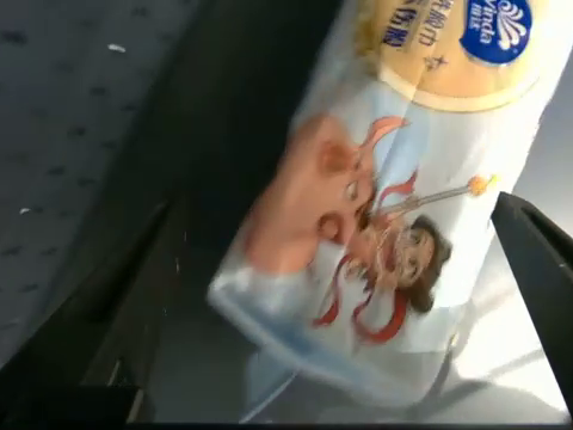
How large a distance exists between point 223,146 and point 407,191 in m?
0.150

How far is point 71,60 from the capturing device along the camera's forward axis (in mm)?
198

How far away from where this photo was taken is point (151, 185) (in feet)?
0.803

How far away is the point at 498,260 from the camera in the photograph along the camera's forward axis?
190 millimetres

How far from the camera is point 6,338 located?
0.241m

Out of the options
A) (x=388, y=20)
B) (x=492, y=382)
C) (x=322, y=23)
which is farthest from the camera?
(x=322, y=23)

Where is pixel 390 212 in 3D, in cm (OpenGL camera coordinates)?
(3.1, 0.1, -11.8)

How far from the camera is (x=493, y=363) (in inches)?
7.40

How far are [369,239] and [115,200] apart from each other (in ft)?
0.596

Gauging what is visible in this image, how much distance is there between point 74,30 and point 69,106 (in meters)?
0.037

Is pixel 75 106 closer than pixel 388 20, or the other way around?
pixel 388 20

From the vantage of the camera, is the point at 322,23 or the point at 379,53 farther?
the point at 322,23

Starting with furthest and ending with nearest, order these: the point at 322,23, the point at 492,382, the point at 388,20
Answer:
the point at 322,23, the point at 492,382, the point at 388,20

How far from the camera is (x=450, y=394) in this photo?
0.189 m

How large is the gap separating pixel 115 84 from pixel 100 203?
7.1 cm

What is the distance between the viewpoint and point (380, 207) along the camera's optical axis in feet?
0.389

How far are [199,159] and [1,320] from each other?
5.68 inches

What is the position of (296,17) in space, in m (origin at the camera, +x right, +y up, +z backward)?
(0.006, 0.119, -0.239)

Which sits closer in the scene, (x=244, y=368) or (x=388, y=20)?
(x=388, y=20)

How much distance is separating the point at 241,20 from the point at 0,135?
142 mm

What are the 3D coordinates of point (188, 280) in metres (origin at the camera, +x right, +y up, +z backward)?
(-0.059, -0.039, -0.239)

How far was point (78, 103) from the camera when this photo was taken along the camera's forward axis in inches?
8.28

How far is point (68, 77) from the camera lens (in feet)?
0.657
